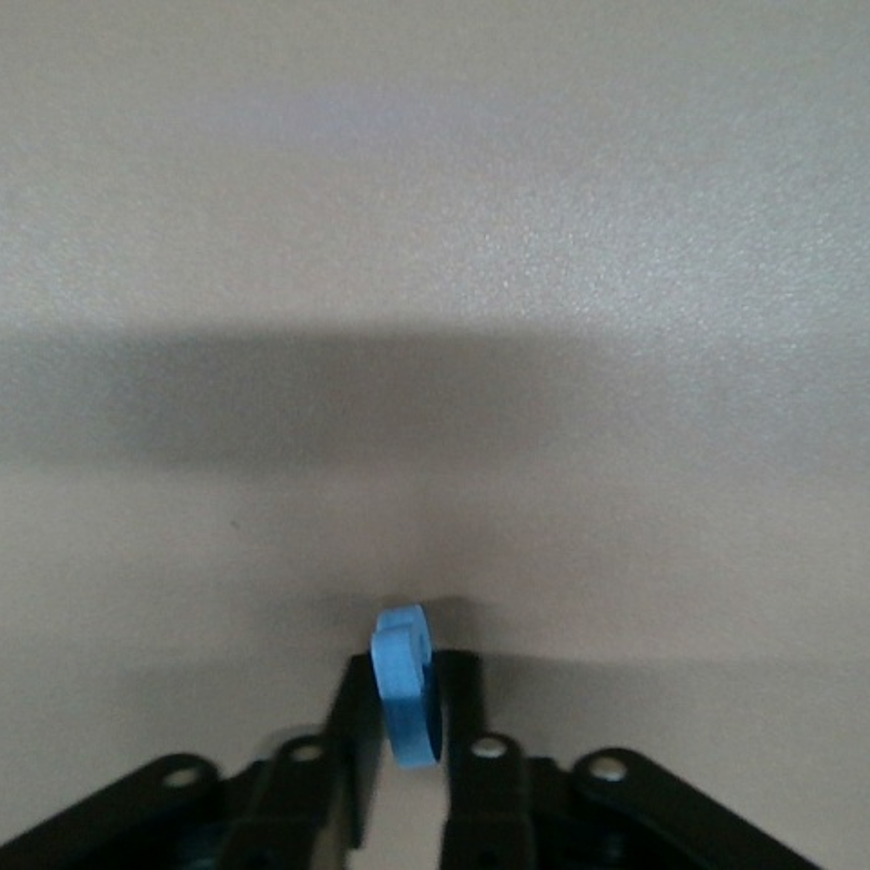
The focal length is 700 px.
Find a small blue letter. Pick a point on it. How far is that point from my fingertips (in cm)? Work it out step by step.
Where the fingertips would meet: pixel (414, 693), depth ≈ 16.4 cm
Small blue letter: pixel (405, 684), depth ≈ 13.5 cm
Forward = object depth − fingertip depth = 13.5 − 16.4 = -2.9 cm
Right of the fingertips ≈ 0.0 cm
Down from the fingertips ≈ -1.2 cm
Distance = √(forward² + right² + down²) = √((-2.9)² + 0.0² + (-1.2)²) = 3.1 cm
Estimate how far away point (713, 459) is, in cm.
14.7
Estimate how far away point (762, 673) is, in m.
0.154
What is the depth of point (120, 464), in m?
0.154
